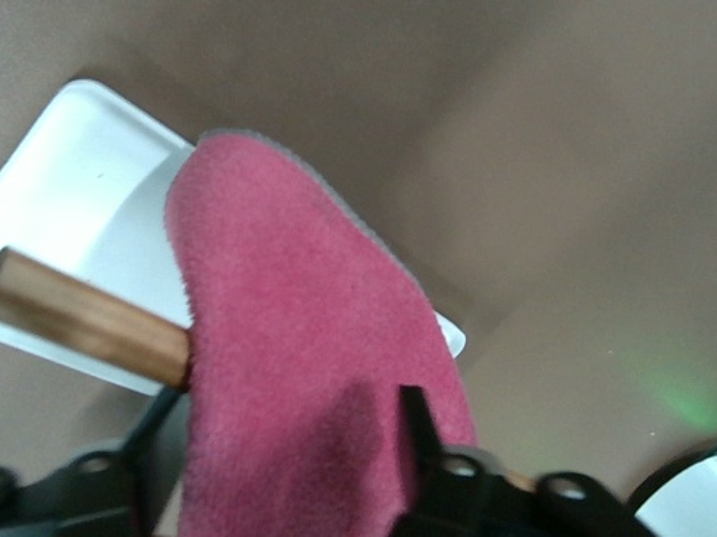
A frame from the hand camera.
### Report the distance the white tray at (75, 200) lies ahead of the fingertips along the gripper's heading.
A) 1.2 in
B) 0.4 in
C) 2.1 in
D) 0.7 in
C

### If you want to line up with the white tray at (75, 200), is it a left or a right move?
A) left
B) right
A

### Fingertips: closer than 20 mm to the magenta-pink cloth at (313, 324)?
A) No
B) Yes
A

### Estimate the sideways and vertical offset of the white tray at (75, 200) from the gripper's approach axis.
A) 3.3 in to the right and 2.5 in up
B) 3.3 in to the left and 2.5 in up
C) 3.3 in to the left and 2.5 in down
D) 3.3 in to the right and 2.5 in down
B

